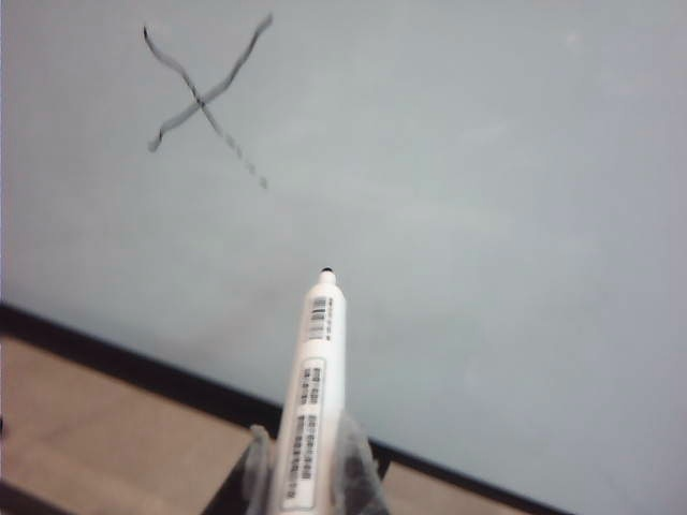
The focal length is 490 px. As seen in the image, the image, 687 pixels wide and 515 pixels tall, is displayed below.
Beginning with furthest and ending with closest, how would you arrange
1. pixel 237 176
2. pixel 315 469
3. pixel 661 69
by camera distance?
pixel 237 176 > pixel 661 69 > pixel 315 469

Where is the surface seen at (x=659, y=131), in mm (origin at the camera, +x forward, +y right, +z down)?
(259, 164, -66)

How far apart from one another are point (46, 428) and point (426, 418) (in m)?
0.313

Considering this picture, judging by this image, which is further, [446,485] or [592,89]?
[446,485]

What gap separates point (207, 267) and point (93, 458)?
0.566 ft

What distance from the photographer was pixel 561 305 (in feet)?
1.013

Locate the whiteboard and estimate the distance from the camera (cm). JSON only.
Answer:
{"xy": [483, 215], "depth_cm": 30.6}

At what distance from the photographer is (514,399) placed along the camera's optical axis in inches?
13.51

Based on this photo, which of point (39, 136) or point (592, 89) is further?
point (39, 136)

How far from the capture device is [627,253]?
0.286 meters

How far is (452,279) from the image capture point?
32.7 centimetres

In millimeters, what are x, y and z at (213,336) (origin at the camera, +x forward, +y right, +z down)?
(434, -121, 71)

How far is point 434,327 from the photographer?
0.345 m

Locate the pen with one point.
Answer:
[313, 376]

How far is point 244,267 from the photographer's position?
1.285 feet

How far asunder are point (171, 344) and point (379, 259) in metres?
0.235

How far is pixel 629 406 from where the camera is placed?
318 mm

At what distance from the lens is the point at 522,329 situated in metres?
0.323

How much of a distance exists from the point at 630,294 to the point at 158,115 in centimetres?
34.8
